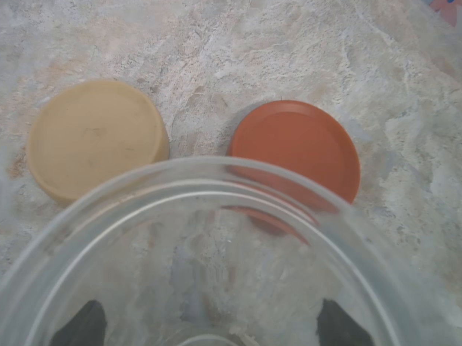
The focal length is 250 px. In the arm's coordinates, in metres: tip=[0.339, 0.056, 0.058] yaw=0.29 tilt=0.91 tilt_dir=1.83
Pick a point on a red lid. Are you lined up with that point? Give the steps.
Red lid: at (295, 143)
Going straight down, the gripper lands at: (214, 309)
Offset right in the image: about 0.053 m
Offset up in the image: about 0.093 m
Image right, in the arm's axes = (cos(yaw), sin(yaw)) = (cos(0.29), sin(0.29)) = (0.958, 0.286)
Image up, in the arm's axes = (-sin(yaw), cos(yaw)) = (-0.286, 0.958)
Move = offset right * image right + offset up * image up = 0.053 * (0.958, 0.286) + 0.093 * (-0.286, 0.958) = (0.024, 0.104) m
Target = tip + move = (0.339, 0.056) + (0.024, 0.104) = (0.363, 0.160) m
Distance to move = sqrt(0.024^2 + 0.104^2) = 0.107 m
Lined up (within 0.02 m)? 0.107 >= 0.02, so no
